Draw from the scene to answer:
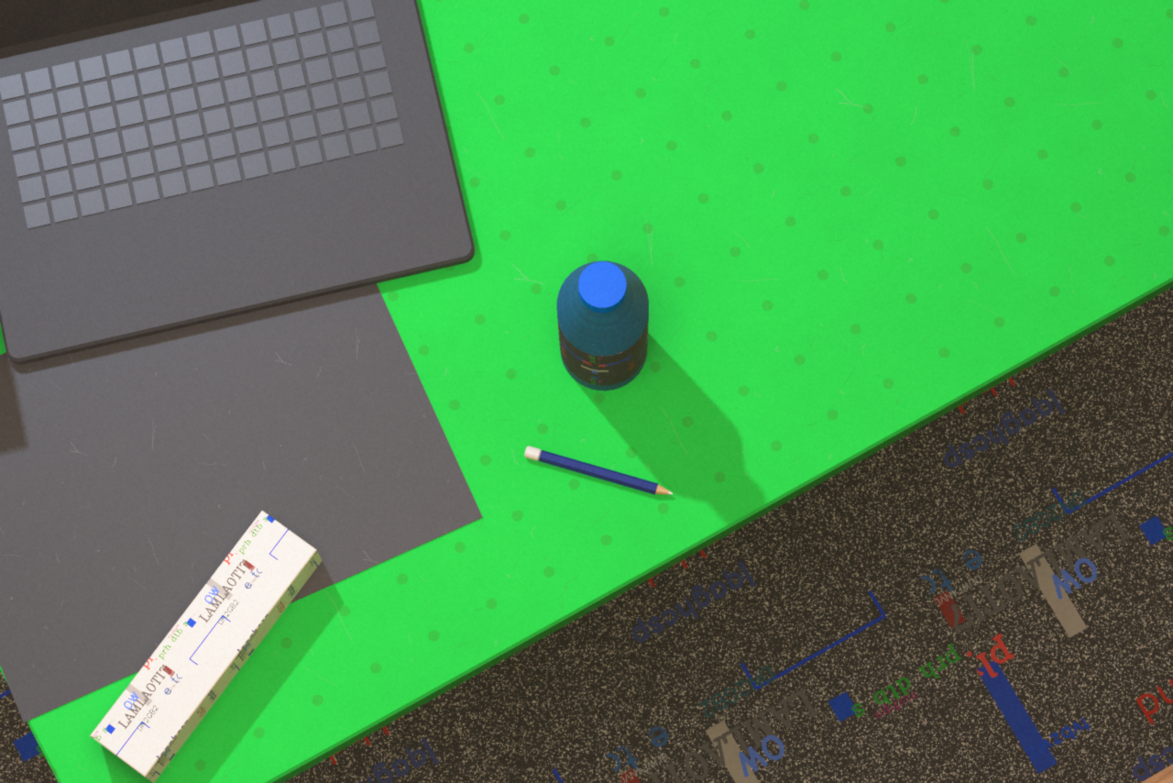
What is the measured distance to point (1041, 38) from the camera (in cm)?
208.3

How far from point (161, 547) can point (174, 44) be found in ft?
1.153

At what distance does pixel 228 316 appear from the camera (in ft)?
6.685

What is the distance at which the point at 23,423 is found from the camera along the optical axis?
2.025 metres

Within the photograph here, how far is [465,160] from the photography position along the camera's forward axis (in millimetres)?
2067

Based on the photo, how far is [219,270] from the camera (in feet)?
6.681

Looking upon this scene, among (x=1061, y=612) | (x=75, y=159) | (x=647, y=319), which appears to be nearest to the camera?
(x=647, y=319)

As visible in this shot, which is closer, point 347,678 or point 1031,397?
point 347,678

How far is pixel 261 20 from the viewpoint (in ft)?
6.816

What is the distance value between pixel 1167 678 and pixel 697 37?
98.7cm

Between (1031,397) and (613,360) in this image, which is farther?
(1031,397)

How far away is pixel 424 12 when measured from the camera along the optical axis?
6.865 feet

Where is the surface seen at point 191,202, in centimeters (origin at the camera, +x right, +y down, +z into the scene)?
(-27.0, -12.9, 204.8)

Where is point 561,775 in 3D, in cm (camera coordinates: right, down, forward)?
(-2.3, 35.5, 277.5)

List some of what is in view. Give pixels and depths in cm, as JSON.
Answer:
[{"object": "pencil", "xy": [595, 471], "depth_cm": 200.6}, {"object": "laptop", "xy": [212, 162], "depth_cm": 205.5}]

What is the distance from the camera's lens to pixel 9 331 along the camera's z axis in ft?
6.654

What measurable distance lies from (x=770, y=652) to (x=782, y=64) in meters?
0.860

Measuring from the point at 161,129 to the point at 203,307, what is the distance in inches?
5.14
